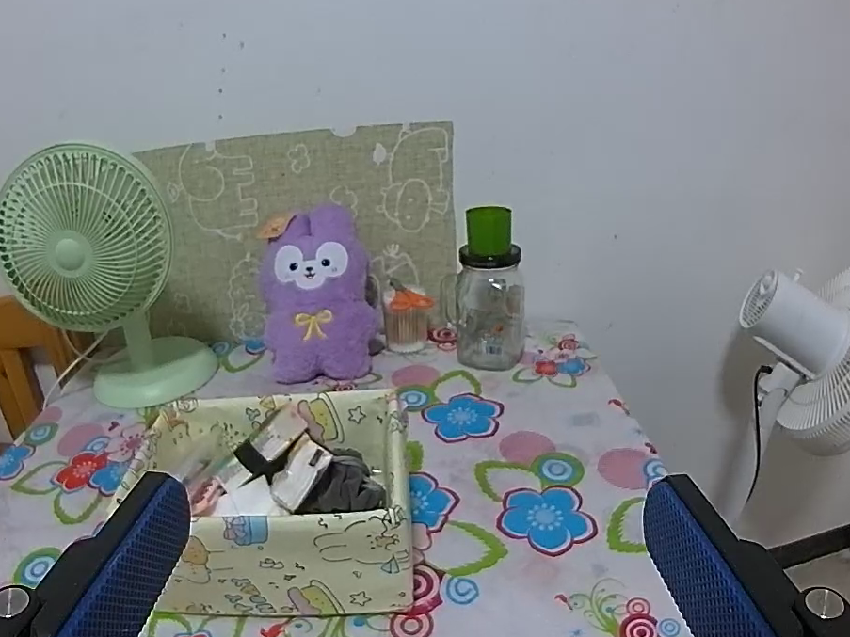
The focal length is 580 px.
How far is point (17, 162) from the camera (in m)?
0.691
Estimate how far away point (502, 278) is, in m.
0.646
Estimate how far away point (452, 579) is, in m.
0.390
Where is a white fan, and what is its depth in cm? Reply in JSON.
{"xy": [845, 341], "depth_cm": 62.8}
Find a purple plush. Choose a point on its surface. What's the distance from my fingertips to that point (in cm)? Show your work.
Where the fingertips would meet: at (420, 476), depth: about 12.9 cm
Purple plush: at (312, 278), depth: about 67.8 cm
Forward = object depth - fingertip depth = 67.8 - 12.9 = 54.9 cm
Right of the fingertips: about -12.2 cm
Down from the fingertips: about -8.3 cm
Distance = sqrt(forward^2 + right^2 + down^2) = sqrt(54.9^2 + (-12.2)^2 + (-8.3)^2) = 56.8 cm
